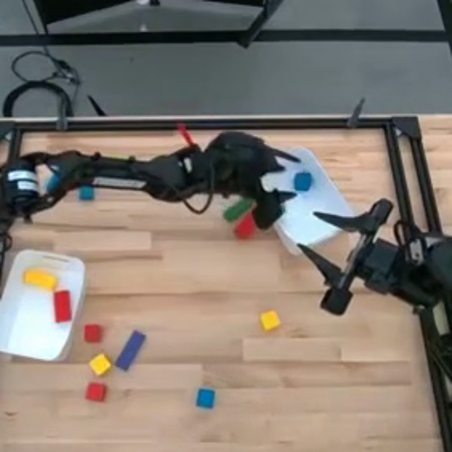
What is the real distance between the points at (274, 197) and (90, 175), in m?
0.334
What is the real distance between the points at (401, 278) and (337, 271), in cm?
9.0
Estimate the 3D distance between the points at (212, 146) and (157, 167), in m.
0.097
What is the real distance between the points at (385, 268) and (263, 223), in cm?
28.1
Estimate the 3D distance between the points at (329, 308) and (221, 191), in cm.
29.4
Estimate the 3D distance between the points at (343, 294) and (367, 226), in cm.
10.5
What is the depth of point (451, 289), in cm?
67.6
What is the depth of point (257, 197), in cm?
93.6
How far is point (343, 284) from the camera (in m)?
0.749
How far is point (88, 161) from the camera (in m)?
0.771
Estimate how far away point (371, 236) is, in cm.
74.6
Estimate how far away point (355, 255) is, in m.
0.756
